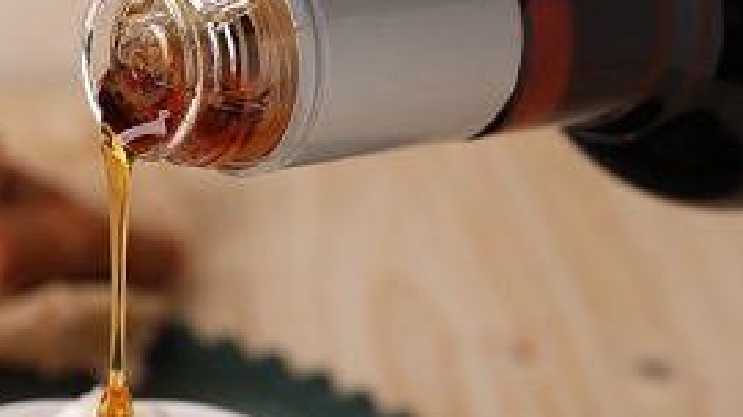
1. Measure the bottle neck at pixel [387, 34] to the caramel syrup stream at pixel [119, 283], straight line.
~2.3 inches
